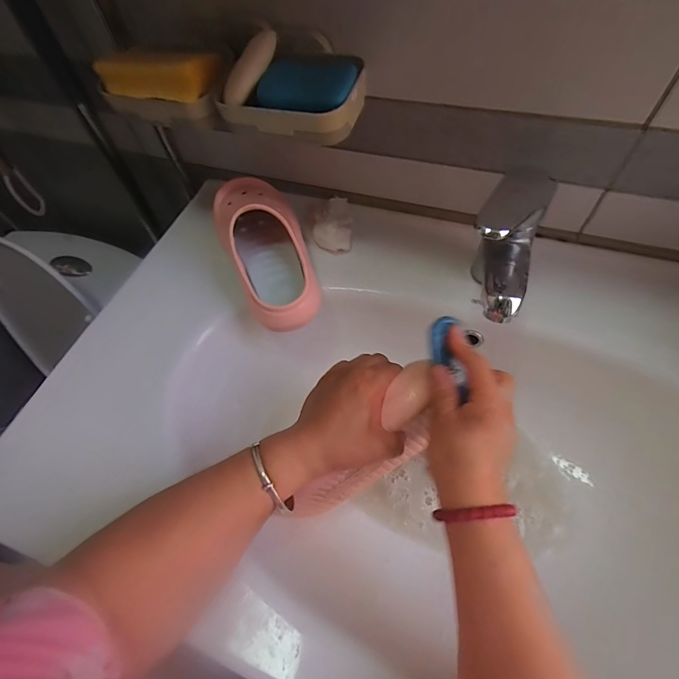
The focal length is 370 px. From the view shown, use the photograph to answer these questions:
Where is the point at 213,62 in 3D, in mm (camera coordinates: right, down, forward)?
(-108, -237, 320)

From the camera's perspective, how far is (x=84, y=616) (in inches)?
8.70

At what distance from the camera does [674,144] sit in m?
0.33

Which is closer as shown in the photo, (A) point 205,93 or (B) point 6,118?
(A) point 205,93

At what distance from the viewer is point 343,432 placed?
0.29 metres

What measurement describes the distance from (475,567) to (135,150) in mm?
658

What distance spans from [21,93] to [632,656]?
1.08 m

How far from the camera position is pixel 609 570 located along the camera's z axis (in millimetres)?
371

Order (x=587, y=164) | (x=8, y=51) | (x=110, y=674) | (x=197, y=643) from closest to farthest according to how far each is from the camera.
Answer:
(x=110, y=674) → (x=197, y=643) → (x=587, y=164) → (x=8, y=51)

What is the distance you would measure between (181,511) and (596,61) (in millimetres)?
486

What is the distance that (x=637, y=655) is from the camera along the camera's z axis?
0.33 m

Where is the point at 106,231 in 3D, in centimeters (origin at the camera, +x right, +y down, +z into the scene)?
(-63.7, -29.6, 102.6)

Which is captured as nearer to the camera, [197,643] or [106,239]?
[197,643]

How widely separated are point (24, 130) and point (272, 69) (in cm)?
61.5

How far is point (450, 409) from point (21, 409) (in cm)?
42.5

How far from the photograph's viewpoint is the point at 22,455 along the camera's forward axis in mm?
391

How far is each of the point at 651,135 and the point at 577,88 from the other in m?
0.07

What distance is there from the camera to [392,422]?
12.50 inches

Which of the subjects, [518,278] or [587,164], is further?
[587,164]

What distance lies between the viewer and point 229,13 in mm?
353

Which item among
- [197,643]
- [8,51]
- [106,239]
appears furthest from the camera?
[106,239]

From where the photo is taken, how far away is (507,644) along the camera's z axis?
212 mm

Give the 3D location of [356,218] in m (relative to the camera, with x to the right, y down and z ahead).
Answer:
(0.022, -0.155, 0.482)
